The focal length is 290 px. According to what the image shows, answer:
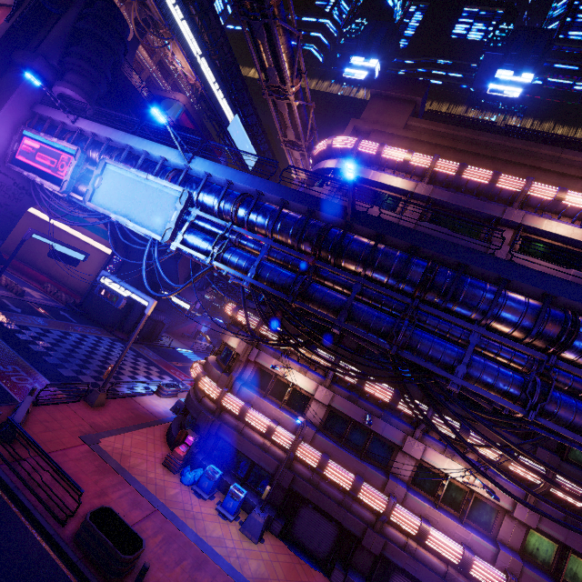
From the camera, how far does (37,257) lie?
39.7 meters

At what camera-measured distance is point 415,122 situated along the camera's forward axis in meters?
21.6

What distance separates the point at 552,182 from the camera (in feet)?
59.0

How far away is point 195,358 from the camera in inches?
1710

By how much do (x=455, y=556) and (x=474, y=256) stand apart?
12.9 meters

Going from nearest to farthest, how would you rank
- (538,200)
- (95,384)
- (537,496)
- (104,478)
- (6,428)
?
1. (537,496)
2. (6,428)
3. (104,478)
4. (538,200)
5. (95,384)

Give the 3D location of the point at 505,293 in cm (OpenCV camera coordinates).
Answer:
(834, 9, 1133)

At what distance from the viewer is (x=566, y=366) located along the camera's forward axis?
34.5 feet

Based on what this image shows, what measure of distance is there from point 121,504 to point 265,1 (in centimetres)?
2446

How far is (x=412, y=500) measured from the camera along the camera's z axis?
45.7ft

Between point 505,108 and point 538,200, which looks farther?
point 505,108

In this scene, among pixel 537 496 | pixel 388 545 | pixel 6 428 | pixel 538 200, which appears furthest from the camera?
pixel 538 200

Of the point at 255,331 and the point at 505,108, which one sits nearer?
the point at 255,331

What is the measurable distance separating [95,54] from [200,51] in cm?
3219

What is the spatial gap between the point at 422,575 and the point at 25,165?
33.1 metres

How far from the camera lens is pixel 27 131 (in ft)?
66.9

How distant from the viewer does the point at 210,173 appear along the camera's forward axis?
16.0 meters

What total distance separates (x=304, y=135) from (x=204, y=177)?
39.1 feet

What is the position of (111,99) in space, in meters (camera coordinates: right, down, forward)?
(-16.37, -17.45, 26.53)

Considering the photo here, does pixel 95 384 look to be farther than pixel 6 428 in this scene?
Yes

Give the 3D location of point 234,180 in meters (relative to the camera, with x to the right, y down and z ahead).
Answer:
(-3.01, -5.84, 15.39)

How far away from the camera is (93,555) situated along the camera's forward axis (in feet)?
30.7

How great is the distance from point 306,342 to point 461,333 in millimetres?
6799
